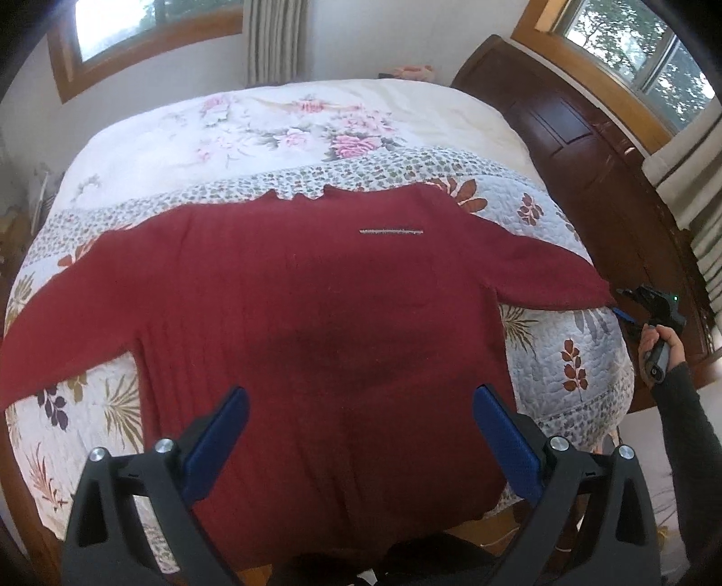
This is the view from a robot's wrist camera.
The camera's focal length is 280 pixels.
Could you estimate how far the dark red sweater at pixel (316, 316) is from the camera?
~0.269 meters

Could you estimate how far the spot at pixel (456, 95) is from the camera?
~0.828 meters

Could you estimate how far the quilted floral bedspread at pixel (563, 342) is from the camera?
~0.394 meters

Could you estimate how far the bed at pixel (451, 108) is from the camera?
~0.809 meters

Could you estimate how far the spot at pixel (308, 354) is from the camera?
~0.255 meters

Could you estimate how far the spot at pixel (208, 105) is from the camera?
~0.741 meters

